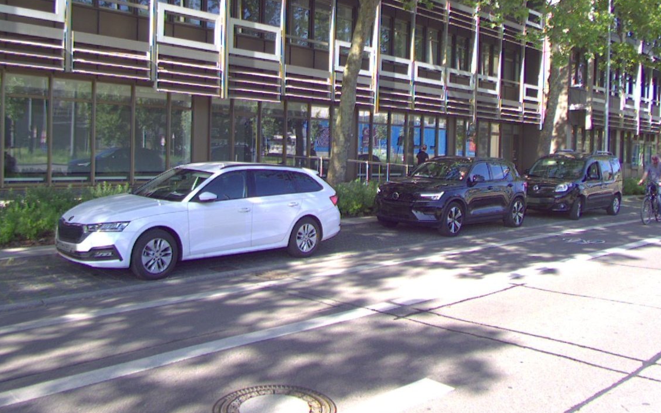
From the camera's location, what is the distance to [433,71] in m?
27.9

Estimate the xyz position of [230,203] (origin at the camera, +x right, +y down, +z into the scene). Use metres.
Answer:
(-1.45, -0.04, 8.30)

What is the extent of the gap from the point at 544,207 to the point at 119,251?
481 inches

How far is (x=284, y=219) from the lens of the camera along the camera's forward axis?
9.02 meters

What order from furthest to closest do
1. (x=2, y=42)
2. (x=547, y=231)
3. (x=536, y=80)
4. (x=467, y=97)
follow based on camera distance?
(x=536, y=80)
(x=467, y=97)
(x=2, y=42)
(x=547, y=231)

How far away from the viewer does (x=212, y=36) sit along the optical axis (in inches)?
741

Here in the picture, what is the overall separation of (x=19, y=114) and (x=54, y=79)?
7.59 m

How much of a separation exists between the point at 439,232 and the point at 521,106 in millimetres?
21824

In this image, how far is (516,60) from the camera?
3379 cm

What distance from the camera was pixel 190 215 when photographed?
25.7 ft

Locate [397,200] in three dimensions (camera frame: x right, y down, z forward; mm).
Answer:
(1360, -143, 12267)

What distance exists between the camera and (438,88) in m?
26.5

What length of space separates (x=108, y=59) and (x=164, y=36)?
1815 millimetres

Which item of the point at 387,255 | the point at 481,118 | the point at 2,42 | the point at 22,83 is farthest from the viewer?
the point at 481,118

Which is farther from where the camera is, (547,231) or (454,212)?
(547,231)

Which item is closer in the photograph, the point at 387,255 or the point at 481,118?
the point at 387,255

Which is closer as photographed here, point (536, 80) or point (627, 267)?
point (627, 267)

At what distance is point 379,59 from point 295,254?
15330 mm

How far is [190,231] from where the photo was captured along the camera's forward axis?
25.7ft

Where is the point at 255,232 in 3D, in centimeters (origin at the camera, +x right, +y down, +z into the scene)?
(-112, 37, 865)

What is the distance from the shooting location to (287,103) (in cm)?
2165

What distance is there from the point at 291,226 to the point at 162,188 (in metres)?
2.06

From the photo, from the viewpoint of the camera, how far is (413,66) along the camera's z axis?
25053mm
